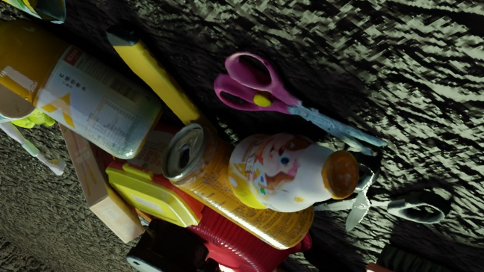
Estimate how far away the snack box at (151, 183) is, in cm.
67.2
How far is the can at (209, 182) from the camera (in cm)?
61.8
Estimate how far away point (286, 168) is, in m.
0.51
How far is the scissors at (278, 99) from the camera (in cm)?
48.9
